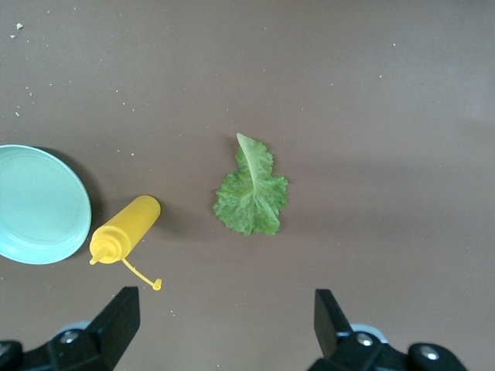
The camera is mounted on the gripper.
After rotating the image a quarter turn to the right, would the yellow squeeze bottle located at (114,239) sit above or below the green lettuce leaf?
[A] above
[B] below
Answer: A
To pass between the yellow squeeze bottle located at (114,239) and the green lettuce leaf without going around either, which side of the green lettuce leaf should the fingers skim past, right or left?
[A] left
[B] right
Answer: A
